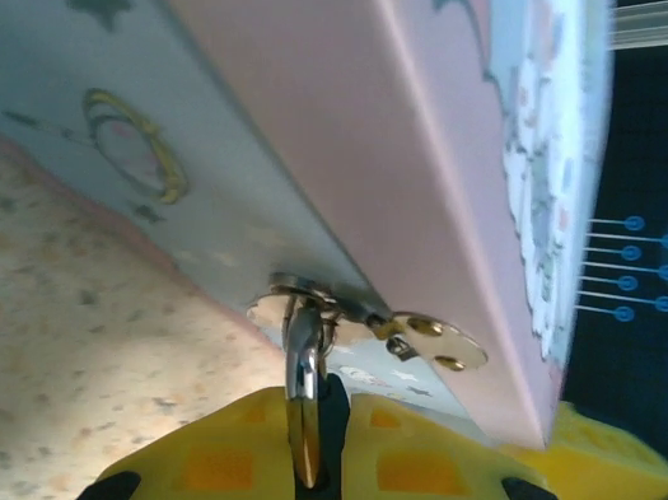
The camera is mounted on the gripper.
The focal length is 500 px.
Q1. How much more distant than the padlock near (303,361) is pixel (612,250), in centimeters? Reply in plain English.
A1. The camera's distance to pixel (612,250) is greater than its distance to the padlock near (303,361) by 54 cm.

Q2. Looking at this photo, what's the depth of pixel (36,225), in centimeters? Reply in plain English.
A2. Pixel (36,225) has a depth from the camera of 8 cm.

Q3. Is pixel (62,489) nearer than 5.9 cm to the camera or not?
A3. no

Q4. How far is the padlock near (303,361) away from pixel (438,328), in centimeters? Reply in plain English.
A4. From the padlock near (303,361) to pixel (438,328) it is 2 cm.

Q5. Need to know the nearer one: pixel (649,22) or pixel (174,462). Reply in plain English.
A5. Between pixel (649,22) and pixel (174,462), the one that comes first in depth is pixel (174,462).

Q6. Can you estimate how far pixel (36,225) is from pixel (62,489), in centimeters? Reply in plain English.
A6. The distance from pixel (62,489) to pixel (36,225) is 5 cm.

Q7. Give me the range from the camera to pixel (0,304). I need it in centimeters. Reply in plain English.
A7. The distance between the lens and pixel (0,304) is 8 cm.

